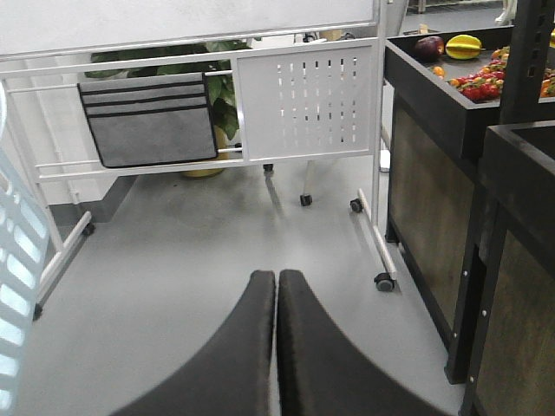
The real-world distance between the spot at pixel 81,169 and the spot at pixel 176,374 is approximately 202cm.
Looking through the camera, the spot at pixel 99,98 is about 139cm away.
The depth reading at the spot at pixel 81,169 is 190cm.
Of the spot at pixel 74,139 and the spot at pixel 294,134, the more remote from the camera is the spot at pixel 74,139.
